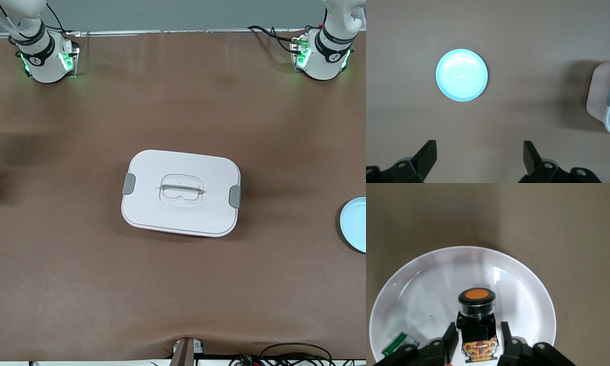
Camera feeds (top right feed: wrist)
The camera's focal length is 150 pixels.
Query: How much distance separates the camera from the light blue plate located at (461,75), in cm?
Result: It's 53.4 cm away.
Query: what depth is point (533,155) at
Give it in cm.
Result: About 12.0 cm from the camera.
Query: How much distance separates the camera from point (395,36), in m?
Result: Somewhere near 0.528 m.
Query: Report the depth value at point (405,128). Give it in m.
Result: Its depth is about 0.587 m.
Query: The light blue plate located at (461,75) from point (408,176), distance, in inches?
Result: Around 18.1 in, point to point.
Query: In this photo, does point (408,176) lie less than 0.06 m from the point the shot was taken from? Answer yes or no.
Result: no
